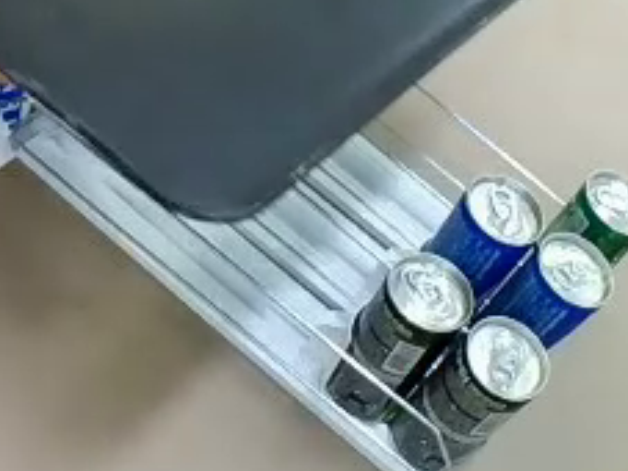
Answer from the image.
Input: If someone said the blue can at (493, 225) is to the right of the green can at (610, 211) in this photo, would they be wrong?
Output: Yes.
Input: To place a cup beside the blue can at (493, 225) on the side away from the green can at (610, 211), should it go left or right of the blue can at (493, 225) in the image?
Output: Left.
